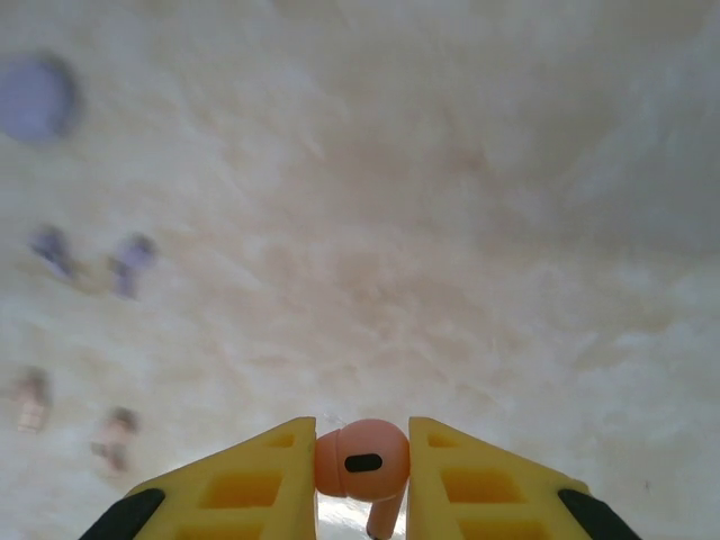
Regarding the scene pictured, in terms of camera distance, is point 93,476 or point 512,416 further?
point 93,476

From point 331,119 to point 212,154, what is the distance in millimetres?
71

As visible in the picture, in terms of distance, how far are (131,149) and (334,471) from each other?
0.249 metres

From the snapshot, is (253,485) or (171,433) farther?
(171,433)

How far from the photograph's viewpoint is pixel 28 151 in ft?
0.892

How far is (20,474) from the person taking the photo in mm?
260

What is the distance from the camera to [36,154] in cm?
27.1

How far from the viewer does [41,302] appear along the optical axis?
0.265m

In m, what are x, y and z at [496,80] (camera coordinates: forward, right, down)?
(0.230, 0.071, -0.101)

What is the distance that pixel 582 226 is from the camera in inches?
8.63

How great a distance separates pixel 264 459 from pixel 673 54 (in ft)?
0.864

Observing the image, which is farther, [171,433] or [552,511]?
[171,433]

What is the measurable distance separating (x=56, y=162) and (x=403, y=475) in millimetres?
289

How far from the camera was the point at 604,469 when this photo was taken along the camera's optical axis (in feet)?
0.693

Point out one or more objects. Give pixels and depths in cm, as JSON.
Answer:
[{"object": "coral earbud", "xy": [362, 459], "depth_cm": 8.1}]

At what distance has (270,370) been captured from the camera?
0.240 m

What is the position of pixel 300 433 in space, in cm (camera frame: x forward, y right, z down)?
(8.3, -1.1, 3.0)

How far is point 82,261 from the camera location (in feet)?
0.858
